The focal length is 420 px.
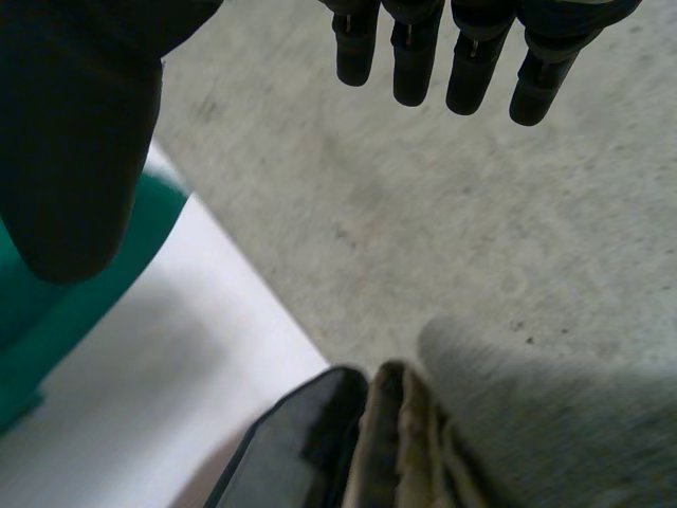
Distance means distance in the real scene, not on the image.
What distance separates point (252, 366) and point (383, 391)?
6.15 inches

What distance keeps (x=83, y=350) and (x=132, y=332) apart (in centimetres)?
3.7

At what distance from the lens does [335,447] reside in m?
0.204

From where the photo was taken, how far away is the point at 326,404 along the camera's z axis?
0.231 metres

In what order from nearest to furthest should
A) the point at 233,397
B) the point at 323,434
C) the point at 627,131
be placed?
the point at 323,434, the point at 233,397, the point at 627,131

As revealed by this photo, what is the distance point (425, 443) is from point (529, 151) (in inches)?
15.01

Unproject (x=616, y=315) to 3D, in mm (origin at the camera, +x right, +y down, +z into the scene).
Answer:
(322, 75, 473)

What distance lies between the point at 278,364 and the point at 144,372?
16.6 centimetres

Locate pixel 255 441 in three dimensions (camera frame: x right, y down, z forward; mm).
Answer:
(-34, 83, 180)

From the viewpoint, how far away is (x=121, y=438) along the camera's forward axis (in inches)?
7.34

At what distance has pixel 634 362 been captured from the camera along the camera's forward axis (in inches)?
18.90

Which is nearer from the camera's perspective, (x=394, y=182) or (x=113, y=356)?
(x=113, y=356)

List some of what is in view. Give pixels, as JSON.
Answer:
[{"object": "towel", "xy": [63, 308]}]

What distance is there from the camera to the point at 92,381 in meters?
0.193

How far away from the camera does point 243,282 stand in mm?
436

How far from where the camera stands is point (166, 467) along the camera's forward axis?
197mm

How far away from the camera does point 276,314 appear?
455 millimetres

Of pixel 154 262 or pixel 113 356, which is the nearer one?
pixel 113 356
